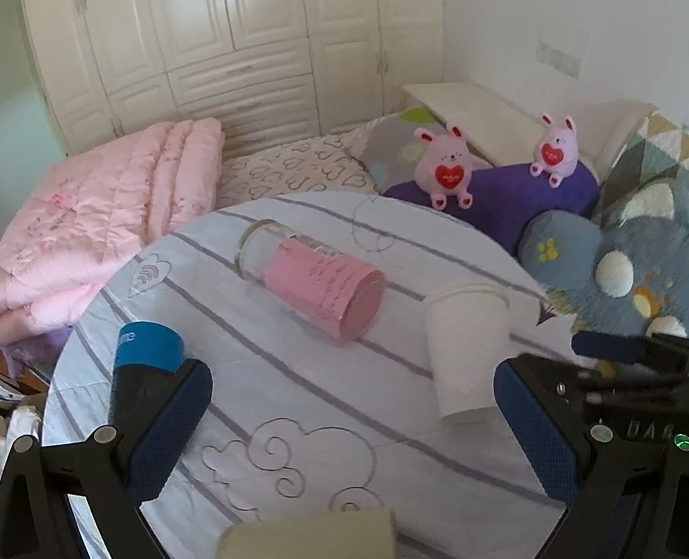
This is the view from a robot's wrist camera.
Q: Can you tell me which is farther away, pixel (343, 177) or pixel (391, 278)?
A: pixel (343, 177)
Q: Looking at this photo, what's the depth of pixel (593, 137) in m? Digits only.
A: 0.86
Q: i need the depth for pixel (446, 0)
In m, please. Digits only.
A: 1.34
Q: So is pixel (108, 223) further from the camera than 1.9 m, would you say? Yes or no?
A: no
